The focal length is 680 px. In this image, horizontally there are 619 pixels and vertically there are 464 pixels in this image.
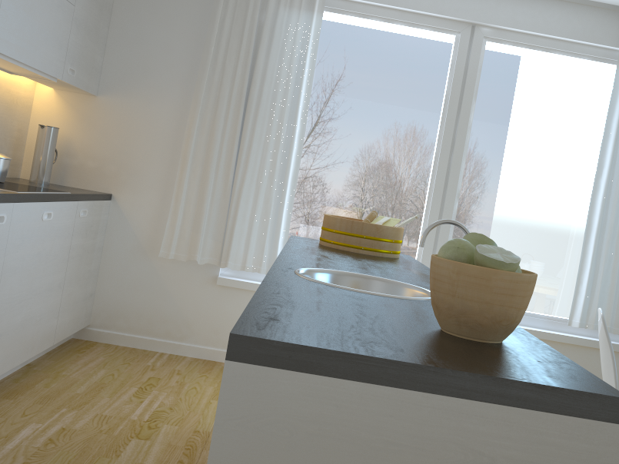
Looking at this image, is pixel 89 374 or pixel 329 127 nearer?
pixel 89 374

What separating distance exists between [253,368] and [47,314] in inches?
118

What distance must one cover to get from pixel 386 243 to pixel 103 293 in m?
2.24

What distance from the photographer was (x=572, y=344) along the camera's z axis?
4.44 m

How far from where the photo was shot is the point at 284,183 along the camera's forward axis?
14.2 feet

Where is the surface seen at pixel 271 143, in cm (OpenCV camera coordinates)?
(-24, -56, 429)

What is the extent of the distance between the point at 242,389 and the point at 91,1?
357cm

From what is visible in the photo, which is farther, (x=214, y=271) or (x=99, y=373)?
(x=214, y=271)

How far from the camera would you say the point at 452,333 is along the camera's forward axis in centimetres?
128

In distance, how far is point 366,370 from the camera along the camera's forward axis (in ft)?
3.28

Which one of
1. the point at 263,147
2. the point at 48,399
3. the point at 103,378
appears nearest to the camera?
the point at 48,399

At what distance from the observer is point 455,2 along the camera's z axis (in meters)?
4.33

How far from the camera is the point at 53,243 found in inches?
141

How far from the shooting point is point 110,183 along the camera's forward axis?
4.41 m

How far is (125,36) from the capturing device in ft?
14.3

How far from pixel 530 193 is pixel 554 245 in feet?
1.25

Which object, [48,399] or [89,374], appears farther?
[89,374]

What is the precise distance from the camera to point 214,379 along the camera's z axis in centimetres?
406

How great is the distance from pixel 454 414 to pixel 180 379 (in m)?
3.16

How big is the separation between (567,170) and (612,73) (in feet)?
2.37

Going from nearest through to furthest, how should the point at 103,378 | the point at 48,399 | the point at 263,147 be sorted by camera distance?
1. the point at 48,399
2. the point at 103,378
3. the point at 263,147

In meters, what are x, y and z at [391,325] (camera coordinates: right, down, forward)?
(0.16, 0.18, 1.29)

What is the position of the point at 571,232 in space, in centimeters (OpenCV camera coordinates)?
(176, 0, 450)
